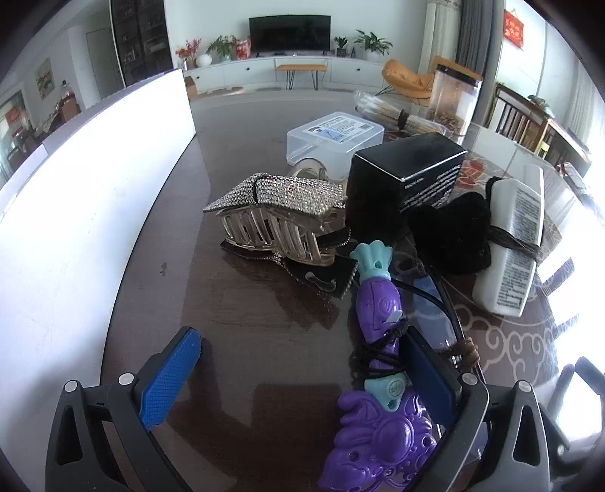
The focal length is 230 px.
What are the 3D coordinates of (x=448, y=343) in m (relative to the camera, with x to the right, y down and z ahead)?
(0.089, 0.047, 0.110)

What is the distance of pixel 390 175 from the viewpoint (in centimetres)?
10.1

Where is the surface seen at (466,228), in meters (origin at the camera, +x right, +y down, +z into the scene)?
(0.087, -0.018, 0.096)

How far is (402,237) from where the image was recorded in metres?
0.148

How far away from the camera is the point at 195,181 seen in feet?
0.643

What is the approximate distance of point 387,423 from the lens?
2.82 inches

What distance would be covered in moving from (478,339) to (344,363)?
9.1 cm

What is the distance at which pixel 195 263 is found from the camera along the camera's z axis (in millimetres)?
144

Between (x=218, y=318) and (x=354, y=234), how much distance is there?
99mm

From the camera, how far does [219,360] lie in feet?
0.358

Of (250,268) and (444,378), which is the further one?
(250,268)

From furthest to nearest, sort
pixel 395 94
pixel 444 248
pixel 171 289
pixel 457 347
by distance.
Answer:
pixel 395 94 > pixel 171 289 > pixel 444 248 > pixel 457 347

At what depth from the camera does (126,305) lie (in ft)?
0.410

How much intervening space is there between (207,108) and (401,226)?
0.405 metres

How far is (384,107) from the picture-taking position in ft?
0.822

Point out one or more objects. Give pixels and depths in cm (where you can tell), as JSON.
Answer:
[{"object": "black box", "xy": [400, 170], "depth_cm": 10.3}, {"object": "white bottle", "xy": [516, 232]}, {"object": "black scrunchie", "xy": [453, 231], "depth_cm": 10.0}, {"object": "tall white panel", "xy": [94, 211]}, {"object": "clear plastic box", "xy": [333, 136]}]

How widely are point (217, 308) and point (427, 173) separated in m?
0.141

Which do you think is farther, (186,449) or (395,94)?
(395,94)
